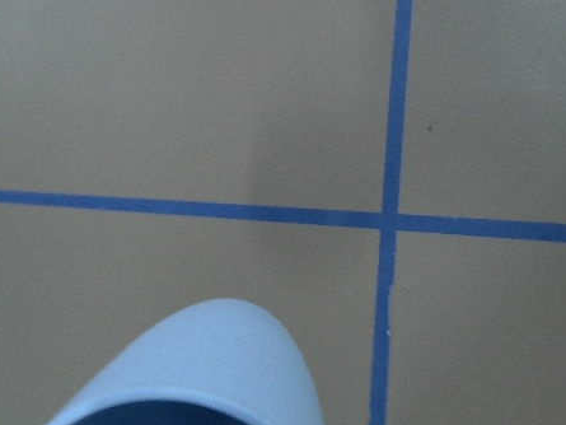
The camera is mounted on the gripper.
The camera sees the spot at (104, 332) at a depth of 421 millimetres.
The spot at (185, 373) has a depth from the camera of 140 millimetres.
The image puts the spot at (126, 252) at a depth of 421 millimetres.
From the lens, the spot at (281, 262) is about 378 millimetres away.
